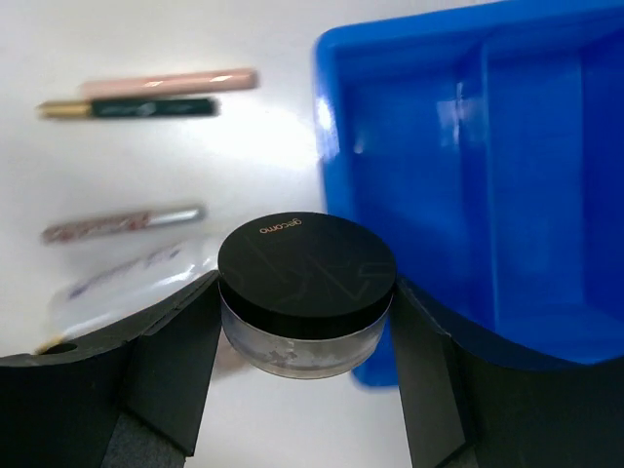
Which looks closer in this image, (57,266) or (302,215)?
(302,215)

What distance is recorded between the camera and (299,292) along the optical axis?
11.7cm

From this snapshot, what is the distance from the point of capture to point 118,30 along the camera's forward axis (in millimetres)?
280

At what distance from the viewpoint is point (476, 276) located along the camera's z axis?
266mm

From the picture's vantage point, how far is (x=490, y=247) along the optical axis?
228 mm

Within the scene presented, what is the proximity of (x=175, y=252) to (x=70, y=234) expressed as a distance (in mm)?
101

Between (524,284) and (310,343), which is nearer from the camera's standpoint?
(310,343)

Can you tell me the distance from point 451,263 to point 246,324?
0.21 metres

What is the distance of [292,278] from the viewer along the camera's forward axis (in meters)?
0.12

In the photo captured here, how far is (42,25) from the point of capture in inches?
11.20

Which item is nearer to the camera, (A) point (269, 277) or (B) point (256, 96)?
(A) point (269, 277)

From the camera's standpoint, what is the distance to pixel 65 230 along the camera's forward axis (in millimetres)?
300

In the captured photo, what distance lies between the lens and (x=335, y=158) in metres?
0.20

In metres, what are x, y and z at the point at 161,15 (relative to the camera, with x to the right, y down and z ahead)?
(-0.116, -0.158, 0.276)

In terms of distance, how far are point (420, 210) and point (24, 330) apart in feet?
1.15

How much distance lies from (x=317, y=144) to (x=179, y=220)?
119 millimetres

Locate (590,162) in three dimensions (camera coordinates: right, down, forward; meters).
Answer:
(0.184, -0.047, 0.258)

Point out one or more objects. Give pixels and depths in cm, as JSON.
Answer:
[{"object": "round compact", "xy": [306, 273], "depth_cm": 12.6}, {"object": "blue tray", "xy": [546, 146], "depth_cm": 26.5}]
